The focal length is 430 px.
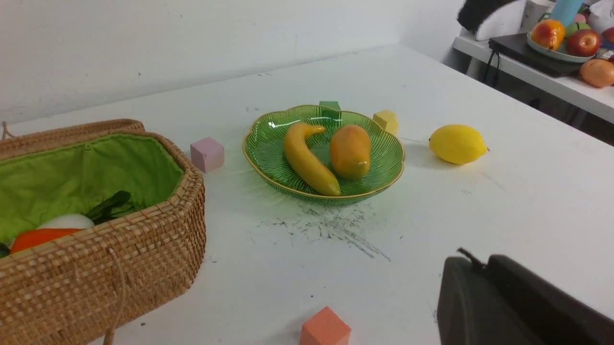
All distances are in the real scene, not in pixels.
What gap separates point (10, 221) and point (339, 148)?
0.410 m

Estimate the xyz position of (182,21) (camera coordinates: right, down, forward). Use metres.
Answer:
(-0.229, -0.280, 0.778)

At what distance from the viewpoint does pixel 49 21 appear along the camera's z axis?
65.4 cm

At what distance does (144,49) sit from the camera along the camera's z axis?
76.4cm

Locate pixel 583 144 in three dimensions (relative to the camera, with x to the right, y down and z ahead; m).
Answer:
(0.538, -0.065, 0.859)

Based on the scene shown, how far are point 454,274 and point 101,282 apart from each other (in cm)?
36.3

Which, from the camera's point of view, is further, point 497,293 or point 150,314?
point 150,314

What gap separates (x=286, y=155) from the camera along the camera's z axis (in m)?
0.655

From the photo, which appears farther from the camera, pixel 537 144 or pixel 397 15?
pixel 397 15

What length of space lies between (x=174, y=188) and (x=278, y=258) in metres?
0.153

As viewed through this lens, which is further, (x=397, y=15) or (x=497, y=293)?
(x=397, y=15)

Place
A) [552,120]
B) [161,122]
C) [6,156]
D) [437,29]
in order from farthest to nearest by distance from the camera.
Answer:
1. [437,29]
2. [552,120]
3. [161,122]
4. [6,156]

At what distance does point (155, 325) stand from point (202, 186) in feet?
0.486

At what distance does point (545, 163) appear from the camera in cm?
78.3

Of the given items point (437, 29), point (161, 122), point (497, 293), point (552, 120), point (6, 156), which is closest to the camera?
point (497, 293)

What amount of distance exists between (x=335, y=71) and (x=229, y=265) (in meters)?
0.623

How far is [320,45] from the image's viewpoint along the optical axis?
101.0 centimetres

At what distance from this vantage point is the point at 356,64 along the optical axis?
105.3 cm

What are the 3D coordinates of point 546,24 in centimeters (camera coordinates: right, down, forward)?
(63.6, -41.4, 117.2)

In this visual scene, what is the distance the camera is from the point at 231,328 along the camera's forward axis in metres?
0.452

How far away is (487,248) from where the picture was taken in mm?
581

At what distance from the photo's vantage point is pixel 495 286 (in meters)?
0.099

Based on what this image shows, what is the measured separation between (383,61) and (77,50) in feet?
2.258
